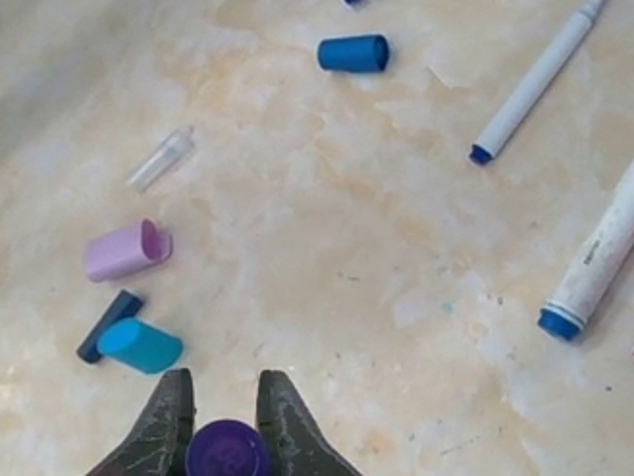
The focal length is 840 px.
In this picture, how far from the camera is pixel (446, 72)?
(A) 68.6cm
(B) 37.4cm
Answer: B
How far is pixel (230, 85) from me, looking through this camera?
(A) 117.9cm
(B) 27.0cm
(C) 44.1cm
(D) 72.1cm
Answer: C
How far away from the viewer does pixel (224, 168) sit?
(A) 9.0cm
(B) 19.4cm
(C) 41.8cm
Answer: C
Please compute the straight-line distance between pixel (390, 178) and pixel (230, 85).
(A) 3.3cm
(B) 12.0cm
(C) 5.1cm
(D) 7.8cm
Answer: B
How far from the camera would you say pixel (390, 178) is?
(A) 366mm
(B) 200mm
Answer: A
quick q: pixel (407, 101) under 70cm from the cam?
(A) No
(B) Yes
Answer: B
